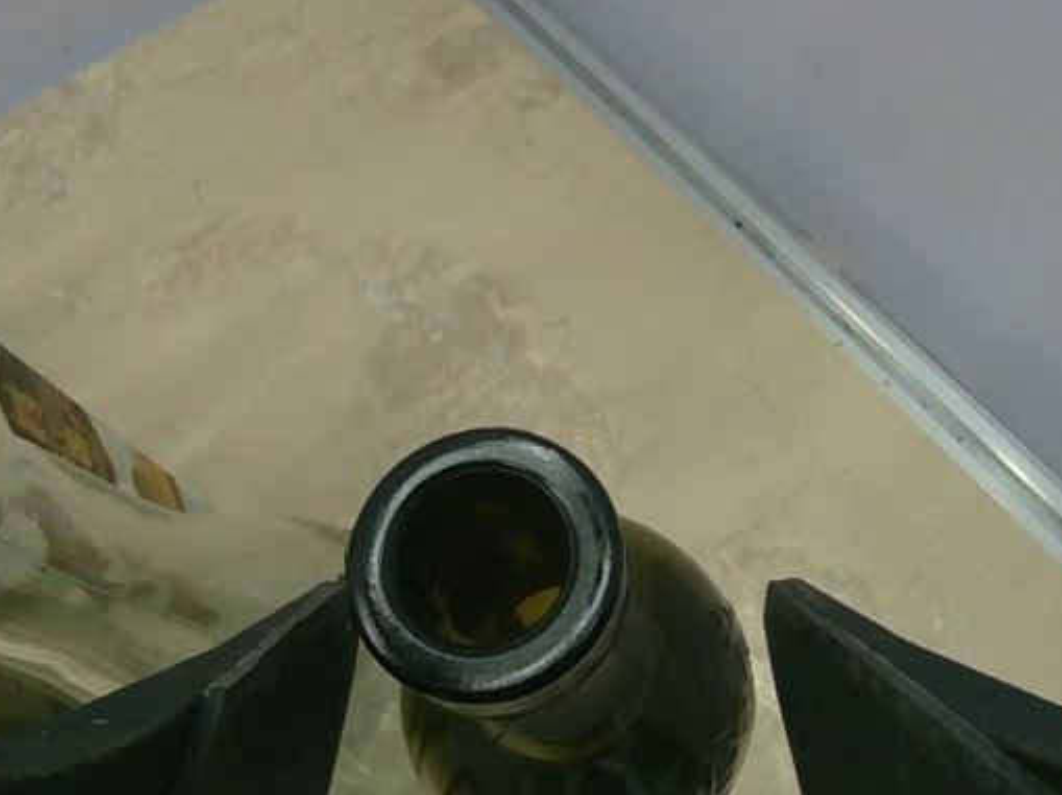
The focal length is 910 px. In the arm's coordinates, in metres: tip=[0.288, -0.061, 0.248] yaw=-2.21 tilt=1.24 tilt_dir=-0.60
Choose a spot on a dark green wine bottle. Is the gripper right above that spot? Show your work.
Dark green wine bottle: pixel (656, 700)
Going straight down, the gripper lands at: (560, 597)
Error right in the picture ≈ 0.014 m
Error up in the picture ≈ -0.013 m
Picture right, in the arm's axes = (cos(yaw), sin(yaw)) = (cos(-2.21), sin(-2.21)) = (-0.597, -0.803)
Picture up, in the arm's axes = (-sin(yaw), cos(yaw)) = (0.803, -0.597)
Move = error right · picture right + error up · picture up = 0.014 · (-0.597, -0.803) + (-0.013) · (0.803, -0.597) = (-0.019, -0.003) m
Target = tip + move = (0.288, -0.061) + (-0.019, -0.003) = (0.269, -0.064) m
Distance to move = √((-0.019)² + (-0.003)²) = 0.019 m
Lined up (within 0.02 m)? 0.019 < 0.02, so yes
